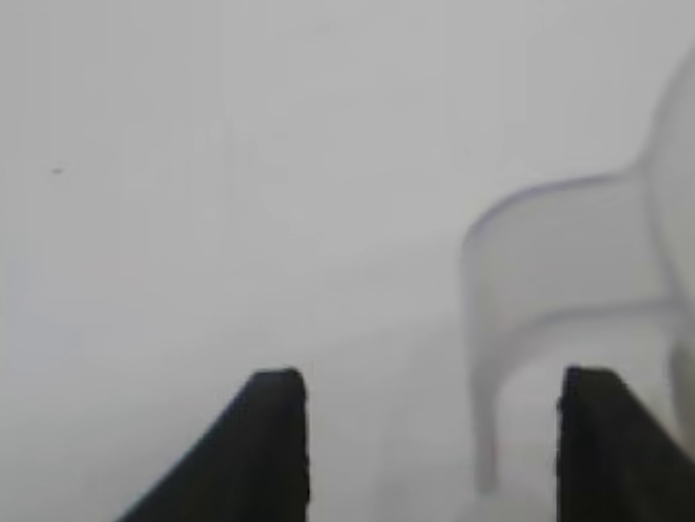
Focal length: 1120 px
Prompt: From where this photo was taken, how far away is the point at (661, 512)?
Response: 89 millimetres

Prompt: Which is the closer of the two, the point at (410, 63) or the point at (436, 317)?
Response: the point at (436, 317)

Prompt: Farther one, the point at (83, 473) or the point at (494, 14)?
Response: the point at (494, 14)

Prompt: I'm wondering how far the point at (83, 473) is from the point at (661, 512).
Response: 112 millimetres

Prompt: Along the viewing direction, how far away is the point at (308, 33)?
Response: 257 millimetres

